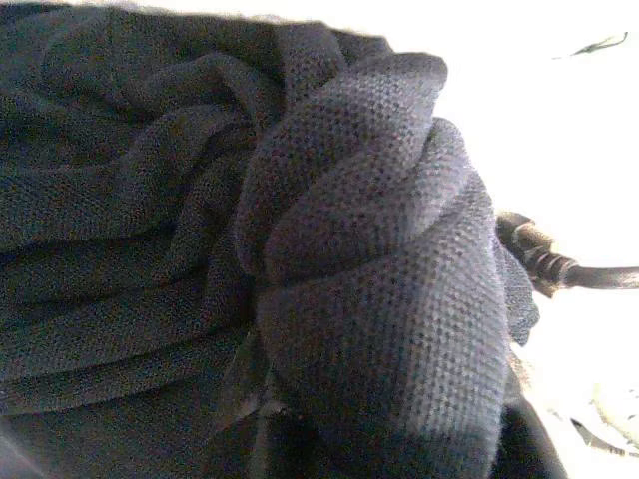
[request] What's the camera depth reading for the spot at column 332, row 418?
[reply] 5.3 cm
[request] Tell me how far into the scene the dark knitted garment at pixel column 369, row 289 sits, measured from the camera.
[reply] 5.0 cm
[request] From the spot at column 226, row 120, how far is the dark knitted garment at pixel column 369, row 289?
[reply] 4.7 cm
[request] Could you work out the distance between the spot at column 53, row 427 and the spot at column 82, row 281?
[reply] 3.5 cm
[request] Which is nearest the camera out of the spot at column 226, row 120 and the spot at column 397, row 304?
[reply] the spot at column 397, row 304
